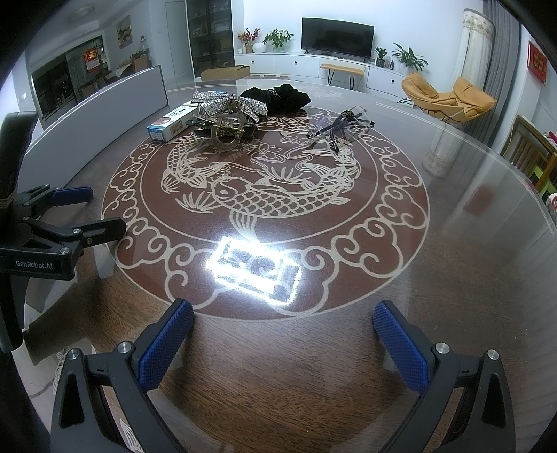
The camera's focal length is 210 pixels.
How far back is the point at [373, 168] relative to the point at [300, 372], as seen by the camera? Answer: About 105 millimetres.
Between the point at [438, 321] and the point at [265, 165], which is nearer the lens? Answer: The point at [438, 321].
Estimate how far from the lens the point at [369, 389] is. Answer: About 91 millimetres.
